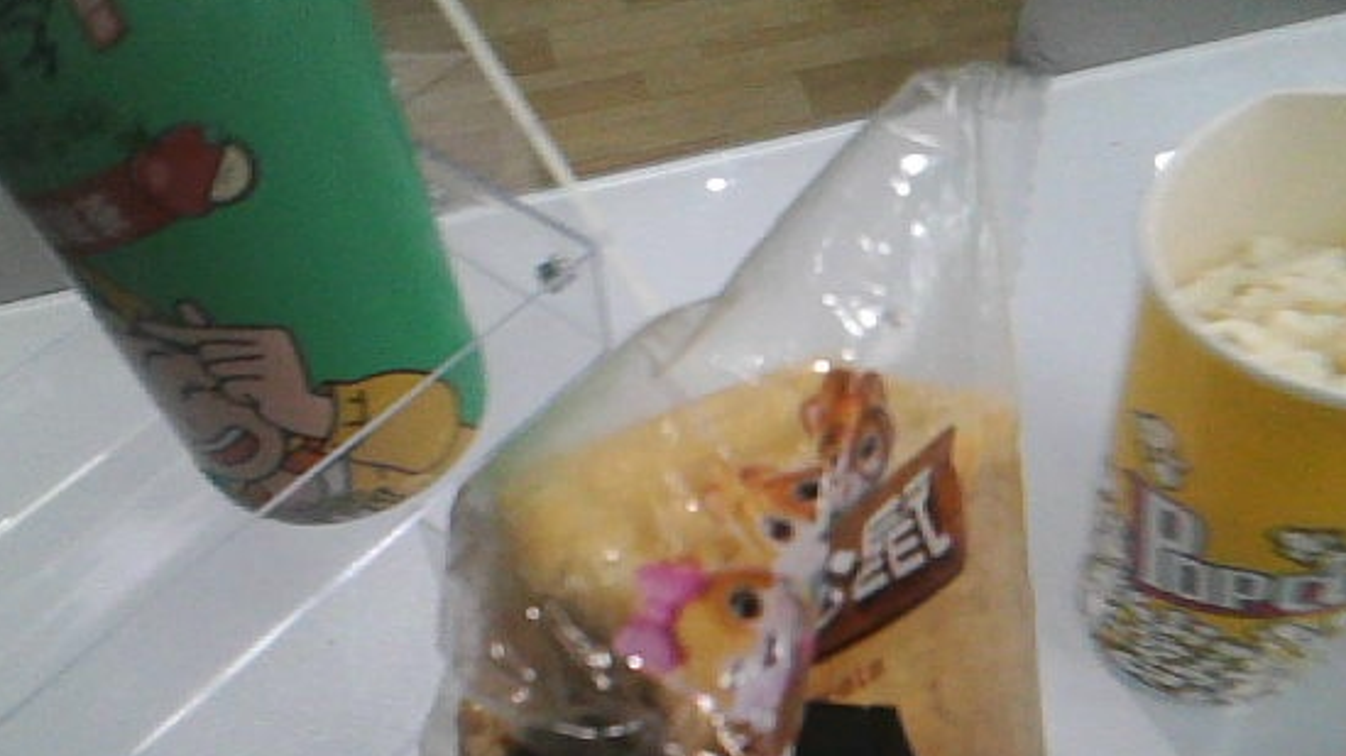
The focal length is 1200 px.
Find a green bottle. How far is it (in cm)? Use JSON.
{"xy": [204, 143], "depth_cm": 18.2}
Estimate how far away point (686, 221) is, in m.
0.614
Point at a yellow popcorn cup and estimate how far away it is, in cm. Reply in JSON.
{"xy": [1266, 495], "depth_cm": 31.5}
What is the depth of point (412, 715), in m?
0.455
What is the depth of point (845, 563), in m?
0.128
